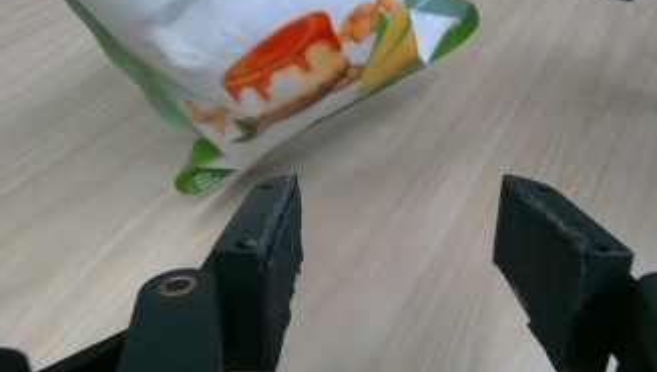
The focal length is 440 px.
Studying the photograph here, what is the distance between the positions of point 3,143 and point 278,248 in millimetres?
228

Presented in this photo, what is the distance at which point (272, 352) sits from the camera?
3.03 inches

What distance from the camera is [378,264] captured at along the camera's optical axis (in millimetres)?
187

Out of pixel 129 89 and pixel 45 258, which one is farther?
pixel 129 89

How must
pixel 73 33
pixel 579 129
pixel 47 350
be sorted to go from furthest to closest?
pixel 73 33 > pixel 579 129 > pixel 47 350

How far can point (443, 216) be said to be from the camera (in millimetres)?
201

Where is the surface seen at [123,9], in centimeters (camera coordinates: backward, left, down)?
(-12.6, 5.7, -5.0)

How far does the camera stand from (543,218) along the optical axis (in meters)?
0.08

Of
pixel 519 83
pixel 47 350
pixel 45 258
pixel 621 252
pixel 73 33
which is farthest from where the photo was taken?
pixel 73 33

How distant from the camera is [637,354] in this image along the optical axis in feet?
0.21

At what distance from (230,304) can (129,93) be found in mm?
223

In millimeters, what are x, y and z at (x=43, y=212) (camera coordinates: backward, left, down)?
(-211, 131, 12)

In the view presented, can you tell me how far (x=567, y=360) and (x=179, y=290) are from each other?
0.07m

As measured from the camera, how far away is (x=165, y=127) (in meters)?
0.24

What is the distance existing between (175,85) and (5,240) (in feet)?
0.39

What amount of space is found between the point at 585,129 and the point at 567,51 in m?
0.07

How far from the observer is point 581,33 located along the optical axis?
288mm

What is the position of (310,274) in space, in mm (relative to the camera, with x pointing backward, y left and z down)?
(-186, 7, 37)

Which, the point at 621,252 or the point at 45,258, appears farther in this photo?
the point at 45,258

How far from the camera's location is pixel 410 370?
0.524 ft

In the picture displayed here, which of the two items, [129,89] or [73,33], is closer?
[129,89]

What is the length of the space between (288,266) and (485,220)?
5.39 inches

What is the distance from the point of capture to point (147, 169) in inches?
8.83
